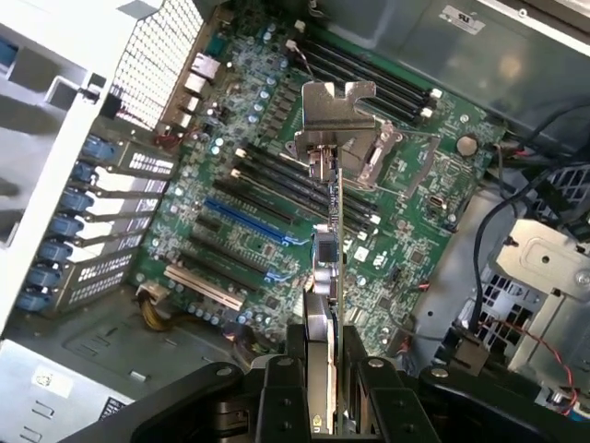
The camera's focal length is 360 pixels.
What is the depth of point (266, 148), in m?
0.369
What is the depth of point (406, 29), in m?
0.301
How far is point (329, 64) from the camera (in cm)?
36.0
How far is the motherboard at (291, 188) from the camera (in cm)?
36.9
